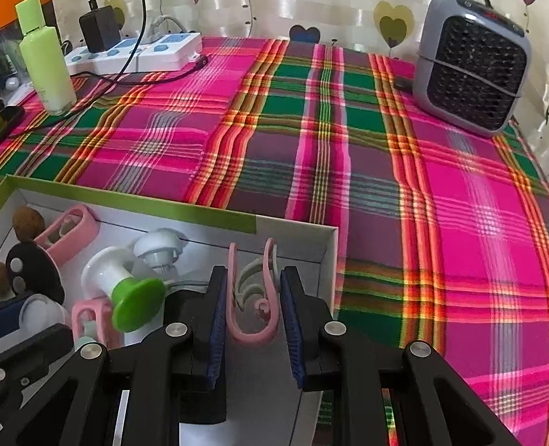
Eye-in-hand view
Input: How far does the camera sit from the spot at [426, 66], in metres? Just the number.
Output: 0.207
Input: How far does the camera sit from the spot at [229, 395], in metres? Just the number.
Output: 0.112
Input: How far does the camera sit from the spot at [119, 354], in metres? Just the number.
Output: 0.069
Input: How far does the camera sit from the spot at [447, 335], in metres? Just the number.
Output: 0.128
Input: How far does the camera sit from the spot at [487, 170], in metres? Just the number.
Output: 0.205
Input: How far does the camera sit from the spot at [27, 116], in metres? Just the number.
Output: 0.250
